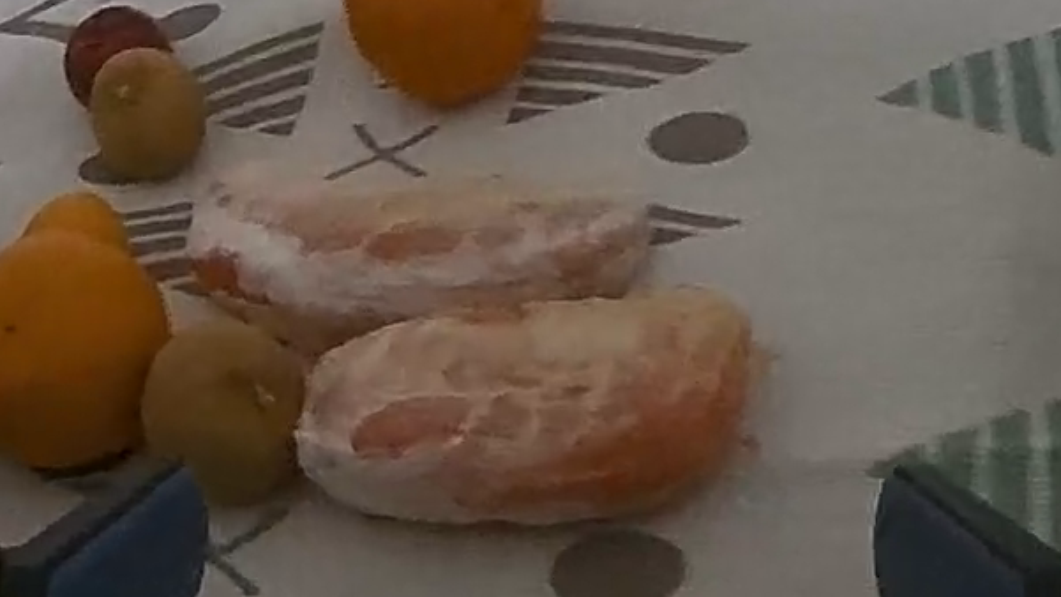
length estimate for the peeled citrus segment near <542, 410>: 6.6 cm
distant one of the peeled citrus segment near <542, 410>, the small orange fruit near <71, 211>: the small orange fruit
